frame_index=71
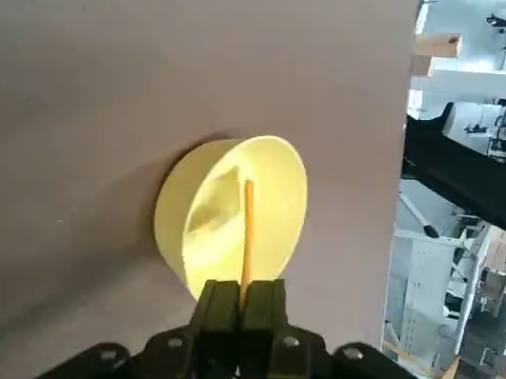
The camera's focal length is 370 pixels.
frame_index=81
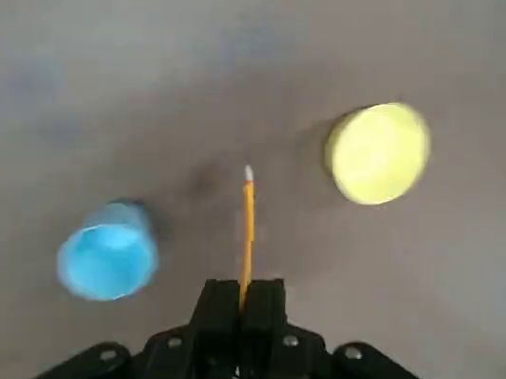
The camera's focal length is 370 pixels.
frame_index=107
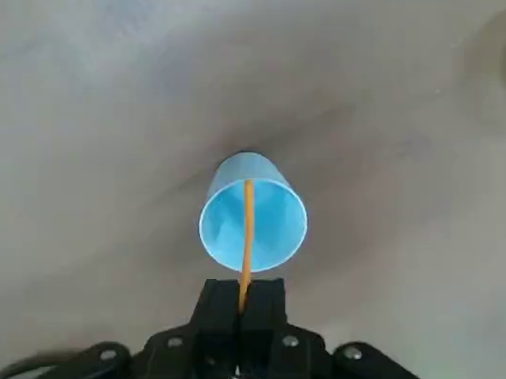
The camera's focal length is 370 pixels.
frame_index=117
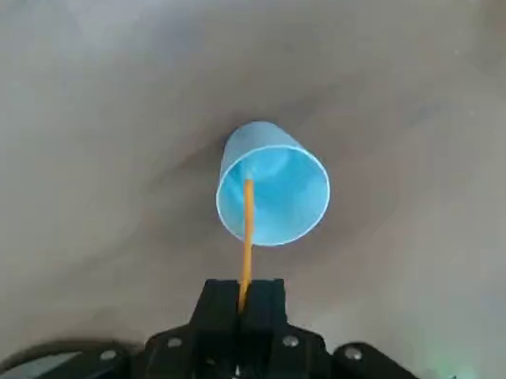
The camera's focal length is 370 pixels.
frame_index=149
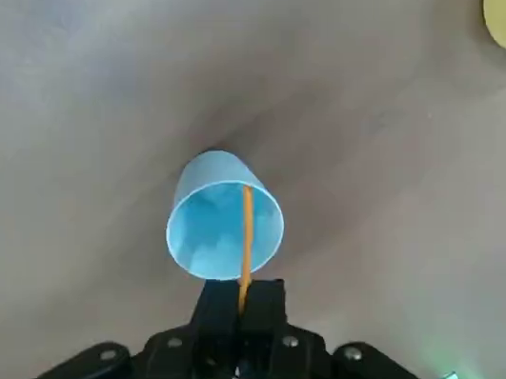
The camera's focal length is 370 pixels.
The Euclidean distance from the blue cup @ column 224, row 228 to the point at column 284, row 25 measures 162 mm.
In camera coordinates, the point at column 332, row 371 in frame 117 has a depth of 97 mm.
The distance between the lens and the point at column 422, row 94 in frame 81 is 455 mm.
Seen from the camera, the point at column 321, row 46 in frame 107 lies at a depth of 288 mm.
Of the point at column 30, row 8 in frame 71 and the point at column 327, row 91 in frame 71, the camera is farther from the point at column 327, row 91 in frame 71.
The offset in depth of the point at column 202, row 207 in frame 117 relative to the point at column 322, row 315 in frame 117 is -87 mm.
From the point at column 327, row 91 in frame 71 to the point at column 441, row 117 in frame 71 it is 1000 mm.
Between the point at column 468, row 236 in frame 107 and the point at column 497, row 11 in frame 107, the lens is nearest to the point at column 497, row 11 in frame 107.
